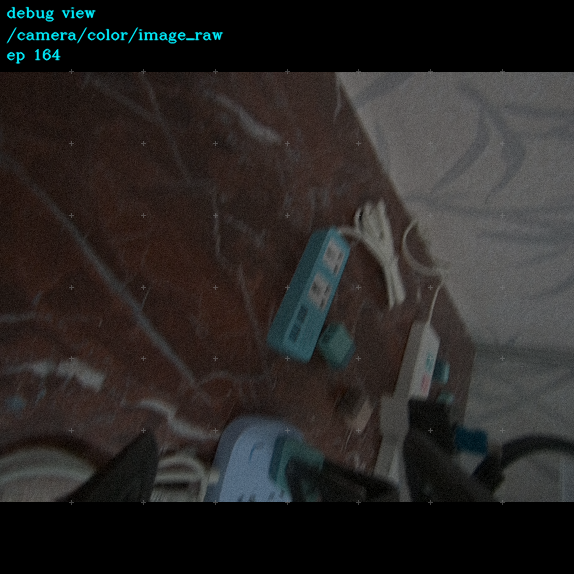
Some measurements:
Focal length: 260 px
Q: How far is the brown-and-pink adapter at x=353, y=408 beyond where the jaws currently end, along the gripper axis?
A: 197 millimetres more.
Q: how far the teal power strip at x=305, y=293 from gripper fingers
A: I'd put it at 214 millimetres.
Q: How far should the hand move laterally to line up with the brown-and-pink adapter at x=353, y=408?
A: Something like 106 millimetres right.
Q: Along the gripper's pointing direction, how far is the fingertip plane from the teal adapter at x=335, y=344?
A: Close to 216 millimetres.
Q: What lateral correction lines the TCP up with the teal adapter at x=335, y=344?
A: It comes to 76 millimetres right.
